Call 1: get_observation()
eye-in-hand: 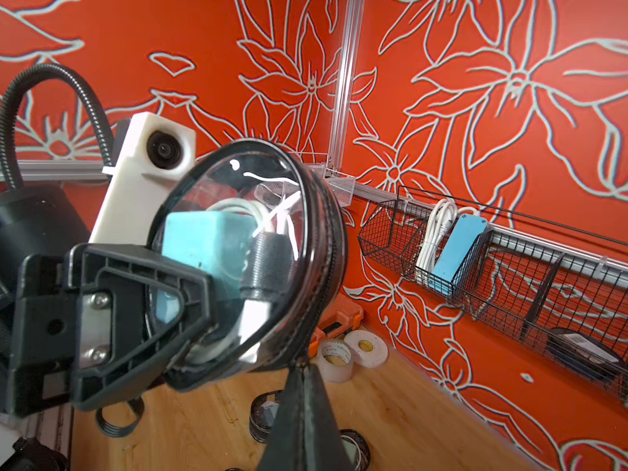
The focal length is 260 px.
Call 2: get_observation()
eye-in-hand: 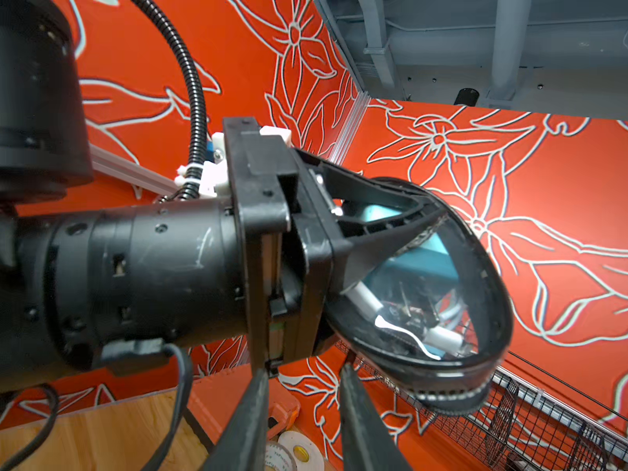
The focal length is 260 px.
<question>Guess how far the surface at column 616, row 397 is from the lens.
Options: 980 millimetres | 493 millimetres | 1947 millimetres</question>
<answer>493 millimetres</answer>
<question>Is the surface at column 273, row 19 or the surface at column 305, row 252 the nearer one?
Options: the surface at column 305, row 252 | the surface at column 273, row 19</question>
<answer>the surface at column 305, row 252</answer>
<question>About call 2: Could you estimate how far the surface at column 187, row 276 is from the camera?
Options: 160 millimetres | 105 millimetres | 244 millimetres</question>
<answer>105 millimetres</answer>
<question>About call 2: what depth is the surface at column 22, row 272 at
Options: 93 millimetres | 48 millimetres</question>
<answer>93 millimetres</answer>
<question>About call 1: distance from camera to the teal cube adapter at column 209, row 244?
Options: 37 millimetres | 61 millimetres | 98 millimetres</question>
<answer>98 millimetres</answer>
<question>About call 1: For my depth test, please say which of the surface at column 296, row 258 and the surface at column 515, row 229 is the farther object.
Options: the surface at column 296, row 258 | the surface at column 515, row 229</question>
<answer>the surface at column 515, row 229</answer>
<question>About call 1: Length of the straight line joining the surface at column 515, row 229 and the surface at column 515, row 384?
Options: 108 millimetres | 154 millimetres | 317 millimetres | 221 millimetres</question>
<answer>317 millimetres</answer>
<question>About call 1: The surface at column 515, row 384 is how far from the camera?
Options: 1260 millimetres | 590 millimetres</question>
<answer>590 millimetres</answer>
